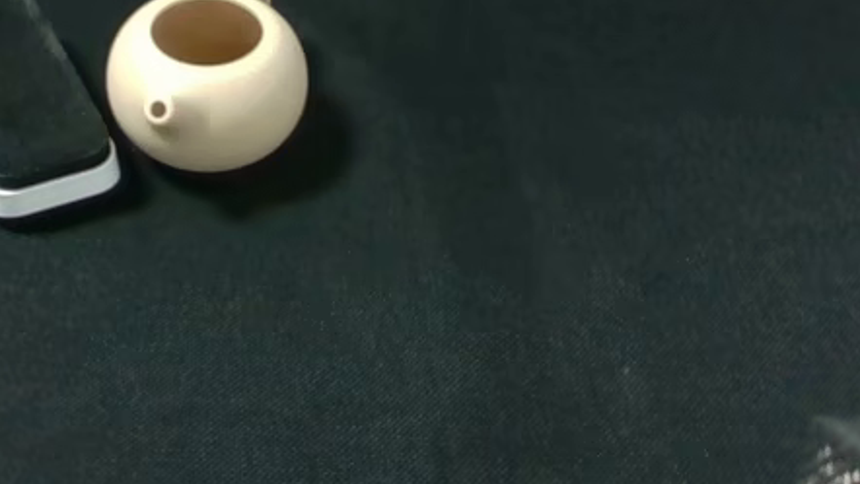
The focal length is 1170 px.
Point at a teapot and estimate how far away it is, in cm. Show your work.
Pixel: (207, 72)
Opposite edges: (113, 115), (298, 43)
Size in pixels = sqrt((298 - 113)^2 + (115 - 43)^2) = 199 px
True size: about 8.4 cm
Depth = focal length * true size / size in pixels = 1170 * 8.4 / 199 = 49.4 cm
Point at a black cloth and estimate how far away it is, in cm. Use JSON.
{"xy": [444, 391], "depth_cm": 44.3}
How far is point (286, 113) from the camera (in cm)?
49.3
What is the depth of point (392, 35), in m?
0.59
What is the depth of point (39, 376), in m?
0.44
